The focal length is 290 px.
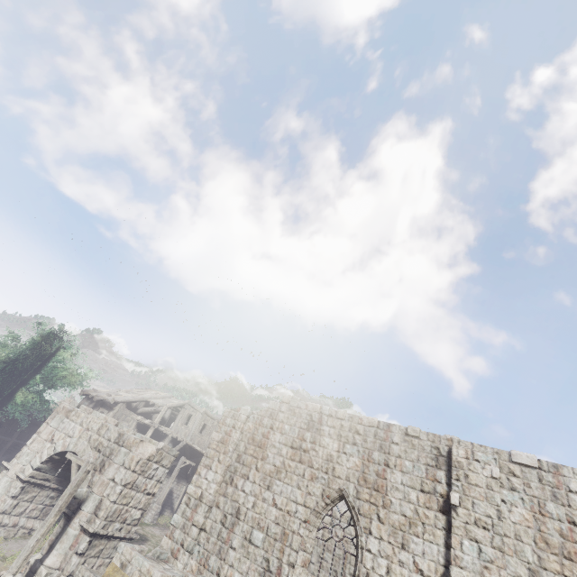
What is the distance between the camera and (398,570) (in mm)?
8625

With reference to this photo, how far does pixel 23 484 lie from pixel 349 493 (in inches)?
633

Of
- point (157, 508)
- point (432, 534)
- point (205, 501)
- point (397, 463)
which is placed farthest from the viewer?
point (157, 508)

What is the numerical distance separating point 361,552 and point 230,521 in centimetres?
493

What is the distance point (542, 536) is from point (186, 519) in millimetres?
11795

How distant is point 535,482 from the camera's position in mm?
8898

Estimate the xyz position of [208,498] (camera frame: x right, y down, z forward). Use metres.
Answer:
(-3.20, 8.40, 11.56)

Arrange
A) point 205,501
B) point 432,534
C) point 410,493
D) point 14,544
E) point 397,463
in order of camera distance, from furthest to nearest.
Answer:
1. point 14,544
2. point 205,501
3. point 397,463
4. point 410,493
5. point 432,534

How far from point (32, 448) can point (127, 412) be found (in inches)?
424

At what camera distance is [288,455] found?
39.2 feet

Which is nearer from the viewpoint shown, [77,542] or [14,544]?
[77,542]

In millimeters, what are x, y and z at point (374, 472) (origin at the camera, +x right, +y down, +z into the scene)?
(3131, 6705, 10492)

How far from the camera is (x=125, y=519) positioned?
43.7ft

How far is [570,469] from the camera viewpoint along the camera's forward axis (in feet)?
29.1

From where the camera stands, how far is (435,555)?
8.55 meters

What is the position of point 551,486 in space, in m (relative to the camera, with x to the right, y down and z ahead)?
(7.95, 5.99, 8.73)

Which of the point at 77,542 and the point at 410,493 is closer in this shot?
the point at 410,493

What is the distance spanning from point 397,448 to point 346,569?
437 inches

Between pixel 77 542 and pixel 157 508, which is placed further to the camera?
pixel 157 508

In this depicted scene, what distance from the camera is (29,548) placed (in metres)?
10.2

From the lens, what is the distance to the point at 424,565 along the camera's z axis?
8.50 metres

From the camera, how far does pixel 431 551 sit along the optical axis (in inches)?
340

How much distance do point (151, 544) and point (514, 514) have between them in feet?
65.3
